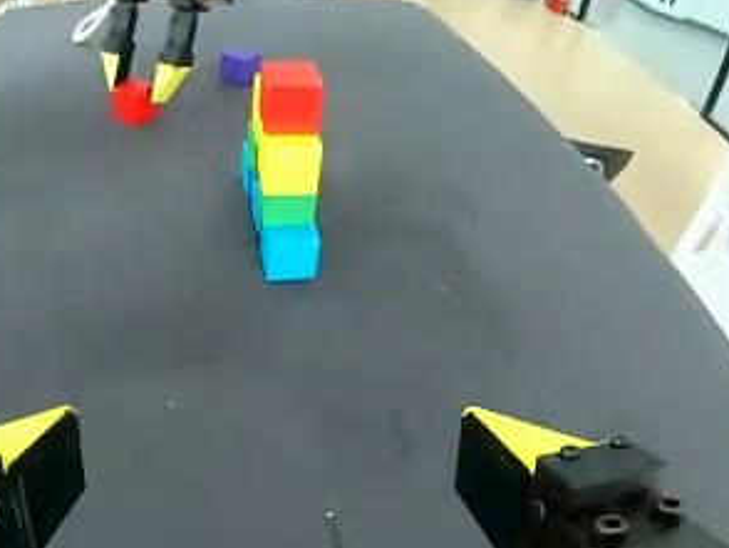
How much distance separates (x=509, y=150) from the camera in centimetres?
47.1

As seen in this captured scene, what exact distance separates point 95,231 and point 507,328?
0.272 m

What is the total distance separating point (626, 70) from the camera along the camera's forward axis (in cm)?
313.5

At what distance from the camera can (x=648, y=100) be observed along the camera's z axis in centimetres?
283.5

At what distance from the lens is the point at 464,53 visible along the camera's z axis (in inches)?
25.28

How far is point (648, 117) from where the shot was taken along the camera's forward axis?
2.632 metres

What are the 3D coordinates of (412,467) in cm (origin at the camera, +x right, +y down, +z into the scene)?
(2.5, 9.4, 24.3)

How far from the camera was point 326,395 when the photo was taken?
0.264m

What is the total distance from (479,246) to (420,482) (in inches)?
7.19

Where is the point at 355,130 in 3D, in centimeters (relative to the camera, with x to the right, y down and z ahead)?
(-0.6, -12.6, 45.0)

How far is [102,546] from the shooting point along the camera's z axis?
0.185 m

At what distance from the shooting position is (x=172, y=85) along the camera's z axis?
15.66 inches

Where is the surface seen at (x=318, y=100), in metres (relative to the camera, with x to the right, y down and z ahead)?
(-0.022, -0.088, 0.255)

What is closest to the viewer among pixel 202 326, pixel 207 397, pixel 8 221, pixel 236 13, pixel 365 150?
pixel 207 397

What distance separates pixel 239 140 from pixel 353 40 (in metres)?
0.280

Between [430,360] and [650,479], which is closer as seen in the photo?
[650,479]

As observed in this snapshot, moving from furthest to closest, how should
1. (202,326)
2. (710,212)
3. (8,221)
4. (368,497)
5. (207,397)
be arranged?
1. (710,212)
2. (8,221)
3. (202,326)
4. (207,397)
5. (368,497)

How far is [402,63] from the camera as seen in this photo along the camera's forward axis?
0.575 meters

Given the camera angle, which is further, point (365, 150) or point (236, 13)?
point (236, 13)

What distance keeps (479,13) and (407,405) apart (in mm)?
3700

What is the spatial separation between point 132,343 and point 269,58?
392mm

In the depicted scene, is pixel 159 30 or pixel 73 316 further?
pixel 159 30

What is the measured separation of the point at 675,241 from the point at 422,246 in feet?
6.226
